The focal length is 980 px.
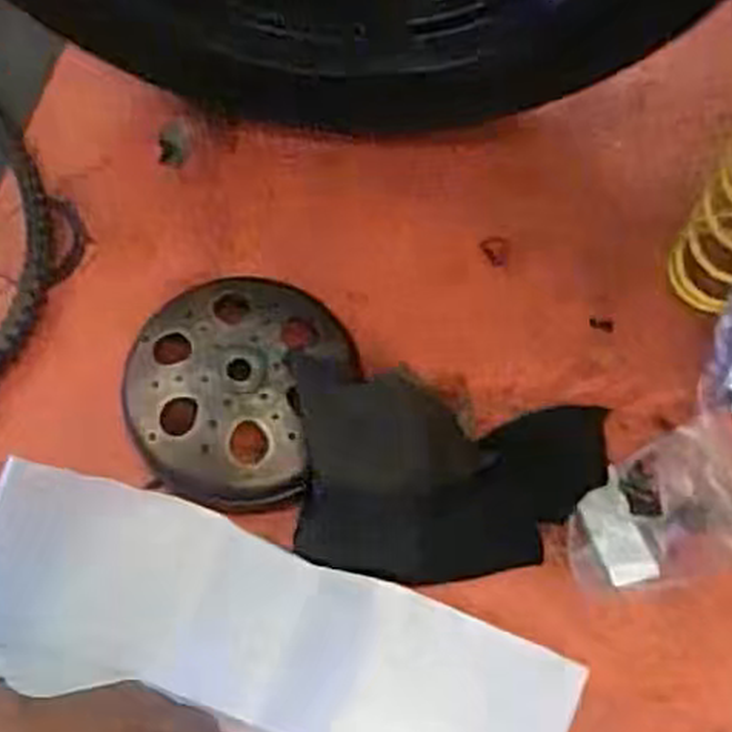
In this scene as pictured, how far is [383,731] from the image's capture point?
0.563 m

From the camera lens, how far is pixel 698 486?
63.6 centimetres

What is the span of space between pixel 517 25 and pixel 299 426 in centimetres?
29.8

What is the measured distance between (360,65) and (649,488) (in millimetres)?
352

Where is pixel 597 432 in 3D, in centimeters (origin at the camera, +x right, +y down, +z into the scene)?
(15.1, 4.5, 63.7)

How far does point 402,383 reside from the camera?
2.102 feet

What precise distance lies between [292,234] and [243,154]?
70 mm

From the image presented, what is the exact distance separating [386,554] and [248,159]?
33.1 centimetres

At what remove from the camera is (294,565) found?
59.7 centimetres

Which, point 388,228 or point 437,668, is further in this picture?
point 388,228

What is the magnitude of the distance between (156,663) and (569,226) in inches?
16.73

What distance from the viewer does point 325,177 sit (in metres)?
0.765

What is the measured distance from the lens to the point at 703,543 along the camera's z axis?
62.0 centimetres

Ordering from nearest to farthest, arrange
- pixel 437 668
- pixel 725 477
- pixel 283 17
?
pixel 437 668 → pixel 725 477 → pixel 283 17

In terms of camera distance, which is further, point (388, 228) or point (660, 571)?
point (388, 228)

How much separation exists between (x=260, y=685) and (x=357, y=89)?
42.1cm

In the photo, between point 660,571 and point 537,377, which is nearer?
point 660,571

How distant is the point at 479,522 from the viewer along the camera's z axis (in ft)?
2.024

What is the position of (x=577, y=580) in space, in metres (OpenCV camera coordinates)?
(0.134, 0.136, 0.605)

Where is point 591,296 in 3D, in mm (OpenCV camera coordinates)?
(160, -46, 712)

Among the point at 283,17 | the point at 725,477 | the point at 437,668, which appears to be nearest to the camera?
the point at 437,668

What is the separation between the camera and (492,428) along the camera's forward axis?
66.1cm

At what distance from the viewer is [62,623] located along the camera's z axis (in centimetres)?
59.4
